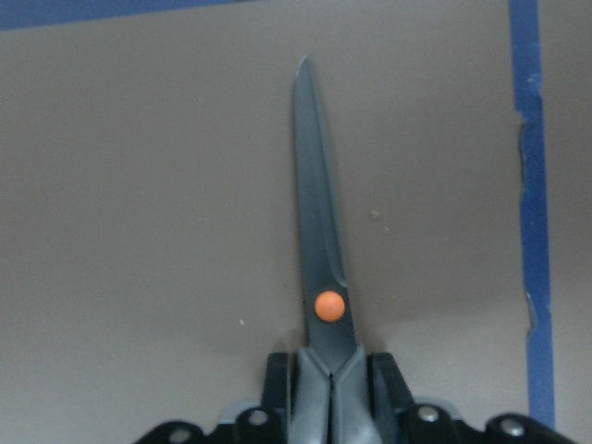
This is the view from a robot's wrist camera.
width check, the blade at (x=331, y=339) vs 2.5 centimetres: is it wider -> No
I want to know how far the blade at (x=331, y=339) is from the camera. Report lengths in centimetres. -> 14.5 centimetres
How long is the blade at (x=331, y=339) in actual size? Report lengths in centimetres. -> 9.9 centimetres
